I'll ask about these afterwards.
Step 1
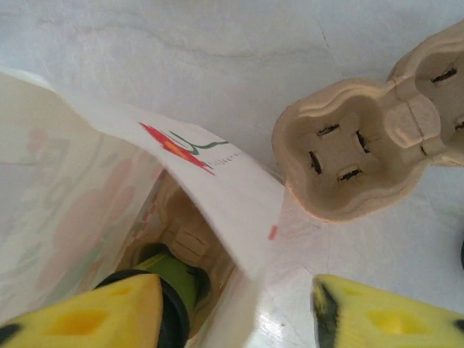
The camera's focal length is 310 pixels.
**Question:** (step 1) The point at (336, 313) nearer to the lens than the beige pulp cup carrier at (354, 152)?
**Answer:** Yes.

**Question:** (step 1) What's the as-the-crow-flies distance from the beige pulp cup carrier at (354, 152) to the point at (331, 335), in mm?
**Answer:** 231 millimetres.

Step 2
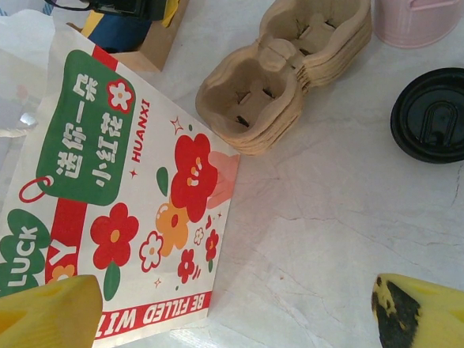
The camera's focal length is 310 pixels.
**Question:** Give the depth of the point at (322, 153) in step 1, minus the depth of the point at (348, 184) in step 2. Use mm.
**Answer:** -64 millimetres.

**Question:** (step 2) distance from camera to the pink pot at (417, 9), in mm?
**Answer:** 311 millimetres.

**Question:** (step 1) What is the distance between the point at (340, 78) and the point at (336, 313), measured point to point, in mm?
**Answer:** 296 millimetres.

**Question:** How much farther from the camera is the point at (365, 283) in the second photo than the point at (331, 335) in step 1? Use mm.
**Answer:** 242 millimetres.

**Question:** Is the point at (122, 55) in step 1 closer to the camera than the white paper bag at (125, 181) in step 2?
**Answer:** No.

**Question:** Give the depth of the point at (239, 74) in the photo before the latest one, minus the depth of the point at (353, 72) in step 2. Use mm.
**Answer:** -51 millimetres.

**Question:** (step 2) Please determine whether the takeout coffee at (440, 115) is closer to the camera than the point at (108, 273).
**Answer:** No.

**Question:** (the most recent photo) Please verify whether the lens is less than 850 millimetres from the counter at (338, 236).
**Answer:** Yes.

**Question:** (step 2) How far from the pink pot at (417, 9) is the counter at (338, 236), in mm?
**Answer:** 246 millimetres.

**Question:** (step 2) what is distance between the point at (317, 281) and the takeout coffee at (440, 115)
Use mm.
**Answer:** 211 millimetres.

